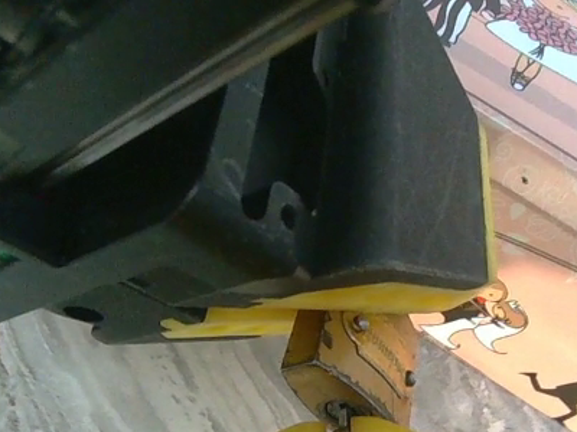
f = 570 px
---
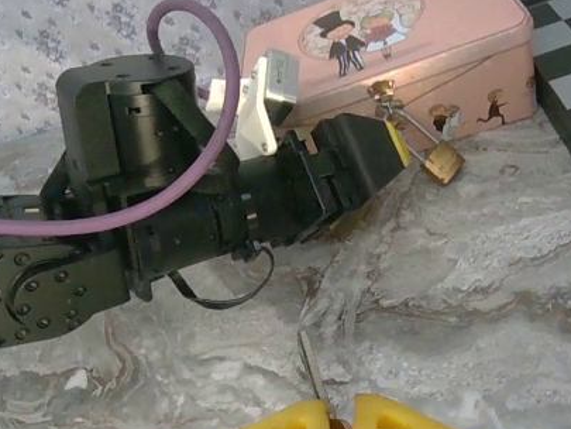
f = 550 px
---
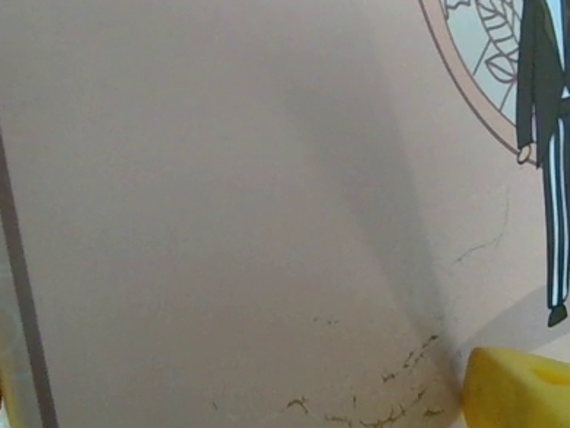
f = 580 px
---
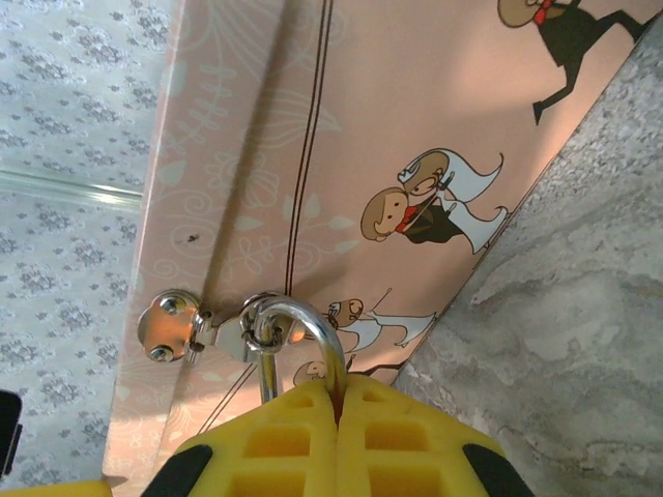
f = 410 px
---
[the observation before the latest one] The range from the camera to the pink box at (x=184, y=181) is sixty-eight millimetres.
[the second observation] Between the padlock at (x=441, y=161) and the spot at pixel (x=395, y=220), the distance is sixty millimetres.
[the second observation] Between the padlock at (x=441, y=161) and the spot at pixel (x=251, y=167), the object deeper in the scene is the padlock at (x=441, y=161).
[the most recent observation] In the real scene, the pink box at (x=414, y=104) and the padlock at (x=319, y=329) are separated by forty-eight millimetres, point to point.
